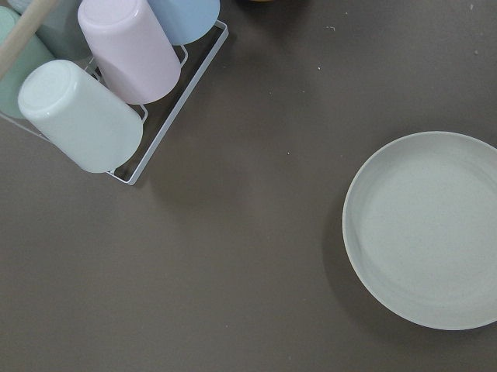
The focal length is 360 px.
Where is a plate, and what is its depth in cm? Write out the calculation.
Pixel: (426, 228)
Opposite edges: (419, 132), (419, 325)
Size in the image = 325 − 132 = 193 px
Actual size ≈ 19.7 cm
Depth = focal length × actual size ÷ size in the image = 360 × 19.7 ÷ 193 = 36.7 cm
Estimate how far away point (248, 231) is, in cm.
40.6
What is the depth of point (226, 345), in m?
0.385
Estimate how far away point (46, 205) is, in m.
0.435
